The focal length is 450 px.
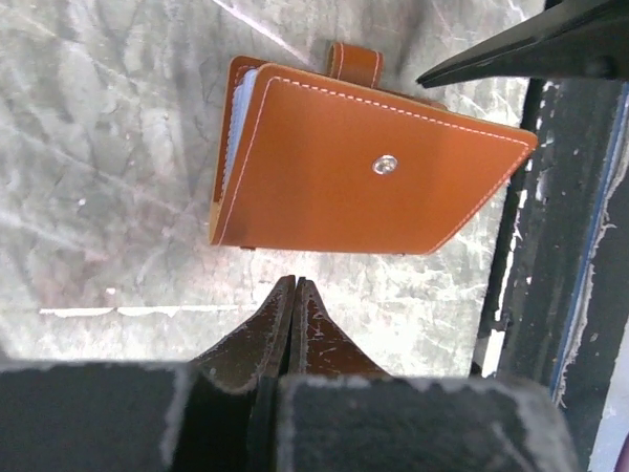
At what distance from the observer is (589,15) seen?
11.9 cm

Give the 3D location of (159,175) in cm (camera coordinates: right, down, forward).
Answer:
(-6.0, -2.3, 17.6)

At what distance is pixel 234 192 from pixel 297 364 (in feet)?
0.30

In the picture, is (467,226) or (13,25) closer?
(13,25)

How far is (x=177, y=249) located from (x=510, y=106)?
0.18 m

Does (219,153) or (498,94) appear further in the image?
(498,94)

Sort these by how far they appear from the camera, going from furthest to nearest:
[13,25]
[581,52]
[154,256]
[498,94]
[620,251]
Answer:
1. [620,251]
2. [498,94]
3. [154,256]
4. [13,25]
5. [581,52]

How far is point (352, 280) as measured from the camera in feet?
0.72

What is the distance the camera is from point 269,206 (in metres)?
0.17

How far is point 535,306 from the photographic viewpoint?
272mm

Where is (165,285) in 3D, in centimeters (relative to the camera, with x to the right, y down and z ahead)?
(-6.2, 2.1, 18.7)

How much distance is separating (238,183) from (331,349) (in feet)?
0.28

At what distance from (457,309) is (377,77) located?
0.445 ft

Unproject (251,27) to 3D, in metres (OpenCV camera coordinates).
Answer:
(-0.025, -0.081, 0.176)

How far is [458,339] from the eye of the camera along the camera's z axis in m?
0.26

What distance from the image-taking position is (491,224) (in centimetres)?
24.6

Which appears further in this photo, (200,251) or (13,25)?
(200,251)

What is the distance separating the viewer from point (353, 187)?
0.544ft

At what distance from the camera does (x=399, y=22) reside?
19.9 cm

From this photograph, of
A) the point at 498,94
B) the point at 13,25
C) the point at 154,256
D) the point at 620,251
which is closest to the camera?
the point at 13,25

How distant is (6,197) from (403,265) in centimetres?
17.2

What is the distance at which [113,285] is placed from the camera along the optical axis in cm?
17.9

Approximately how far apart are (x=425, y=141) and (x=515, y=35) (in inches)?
1.73
